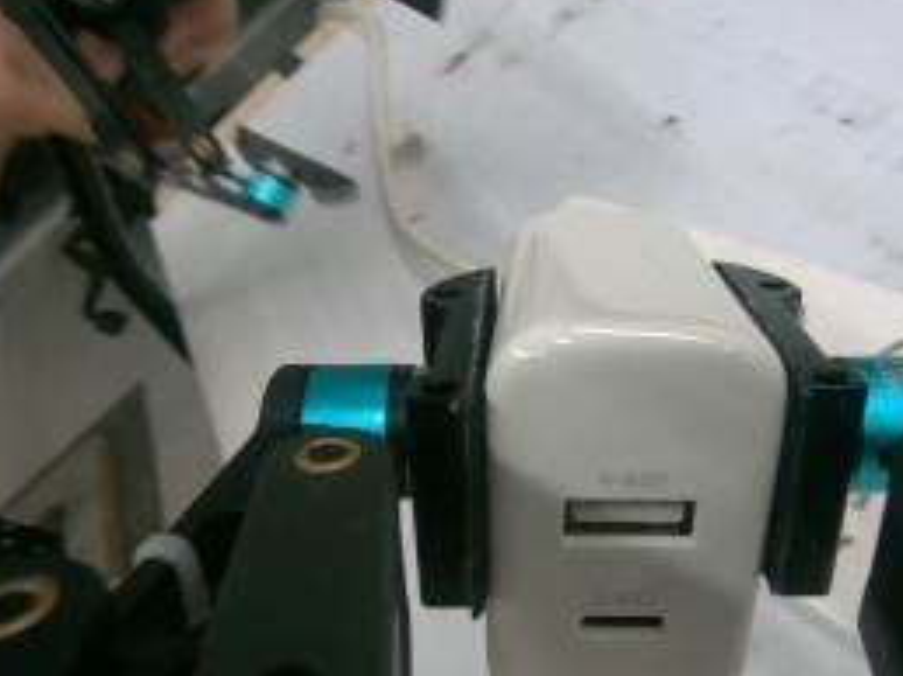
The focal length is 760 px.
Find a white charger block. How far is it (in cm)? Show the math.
Position in the image: (638, 373)
Edge pixels: (491, 465), (775, 465)
Size in the image = 775 - 491 = 284 px
Physical size ≈ 3.1 cm
Distance = focal length · physical size / size in the image = 760 · 3.1 / 284 = 8.3 cm
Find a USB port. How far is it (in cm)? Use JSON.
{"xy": [628, 520], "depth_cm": 8.7}
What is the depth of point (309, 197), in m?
0.445
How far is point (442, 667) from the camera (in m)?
0.257
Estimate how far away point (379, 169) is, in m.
0.422
